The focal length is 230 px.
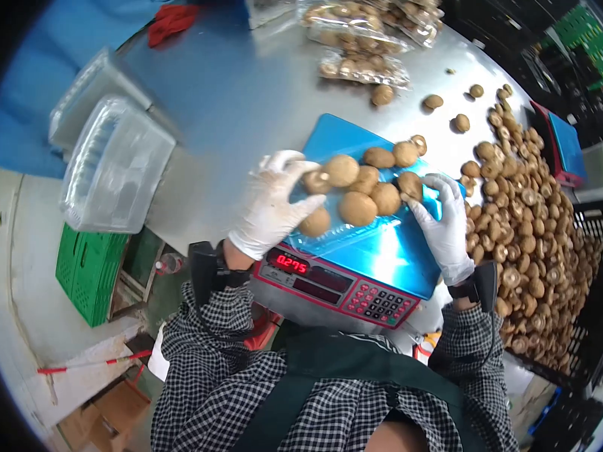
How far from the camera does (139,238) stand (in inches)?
46.24

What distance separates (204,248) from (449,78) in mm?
789

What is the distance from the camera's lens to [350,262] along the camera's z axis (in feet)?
1.182

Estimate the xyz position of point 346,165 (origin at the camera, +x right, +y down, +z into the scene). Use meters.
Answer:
(0.059, -0.081, 0.300)

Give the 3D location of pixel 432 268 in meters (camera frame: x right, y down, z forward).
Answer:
(0.220, 0.073, 0.342)

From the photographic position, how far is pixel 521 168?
40.5 centimetres

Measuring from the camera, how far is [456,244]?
0.860ft

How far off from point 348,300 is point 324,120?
309 millimetres

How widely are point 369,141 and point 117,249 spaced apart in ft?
3.088

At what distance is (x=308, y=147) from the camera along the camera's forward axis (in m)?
0.342

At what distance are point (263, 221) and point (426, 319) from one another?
0.422m

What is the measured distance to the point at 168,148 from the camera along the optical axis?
42.5 centimetres

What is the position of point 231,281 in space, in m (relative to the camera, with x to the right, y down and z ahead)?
(-0.084, 0.066, 0.260)

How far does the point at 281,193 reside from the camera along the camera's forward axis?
265mm

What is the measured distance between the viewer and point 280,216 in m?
0.268

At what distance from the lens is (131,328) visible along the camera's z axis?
100.1 cm
